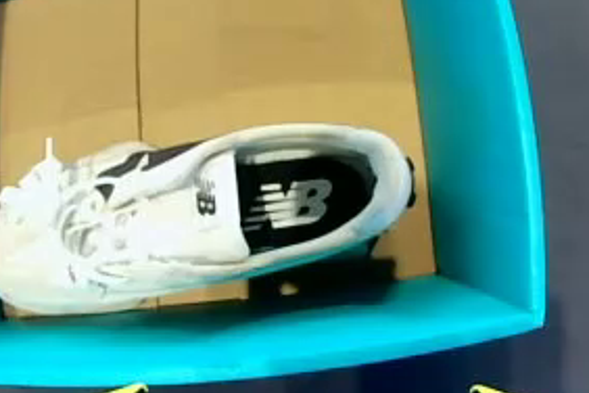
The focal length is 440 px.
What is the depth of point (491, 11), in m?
0.190
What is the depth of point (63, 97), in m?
0.296
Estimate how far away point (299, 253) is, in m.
0.215
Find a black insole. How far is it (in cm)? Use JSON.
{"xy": [297, 199], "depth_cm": 26.7}
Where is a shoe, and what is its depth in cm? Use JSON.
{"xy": [111, 230], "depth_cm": 21.7}
